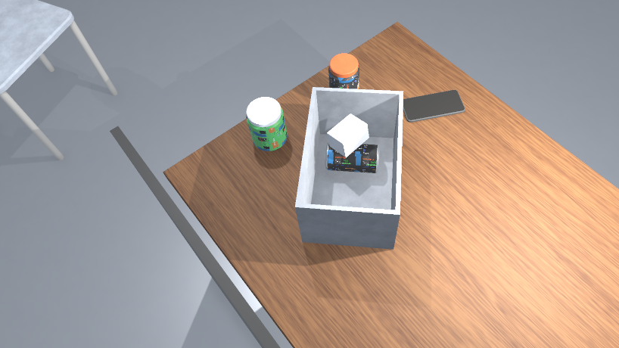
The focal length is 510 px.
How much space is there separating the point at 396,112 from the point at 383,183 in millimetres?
167

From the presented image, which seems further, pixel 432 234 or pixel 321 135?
pixel 321 135

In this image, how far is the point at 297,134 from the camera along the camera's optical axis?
126.8cm

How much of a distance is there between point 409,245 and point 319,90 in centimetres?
39.3

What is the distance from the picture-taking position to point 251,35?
2454 mm

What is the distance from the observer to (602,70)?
2.193m

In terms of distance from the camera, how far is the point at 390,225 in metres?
0.991

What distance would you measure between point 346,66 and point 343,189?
0.289 m

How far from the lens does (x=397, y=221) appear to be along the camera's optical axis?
973mm

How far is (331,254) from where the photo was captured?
1098 mm

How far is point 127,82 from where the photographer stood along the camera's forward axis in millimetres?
2352

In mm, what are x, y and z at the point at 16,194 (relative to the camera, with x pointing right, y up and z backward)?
(-1198, -82, -2077)

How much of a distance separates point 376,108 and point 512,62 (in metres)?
1.385

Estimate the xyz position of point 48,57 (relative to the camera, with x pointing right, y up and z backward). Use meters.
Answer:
(-1.272, 0.565, -2.470)

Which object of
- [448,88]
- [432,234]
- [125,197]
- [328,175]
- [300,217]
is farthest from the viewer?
[125,197]

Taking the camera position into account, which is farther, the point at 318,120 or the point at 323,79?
the point at 323,79

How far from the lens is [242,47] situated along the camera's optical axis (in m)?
2.416

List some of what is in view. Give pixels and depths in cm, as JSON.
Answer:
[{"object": "phone", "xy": [433, 106], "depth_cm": 127.3}, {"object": "box", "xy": [348, 135], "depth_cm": 110.7}, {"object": "jar", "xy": [266, 123], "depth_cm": 115.2}, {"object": "can", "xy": [354, 160], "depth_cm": 114.6}]
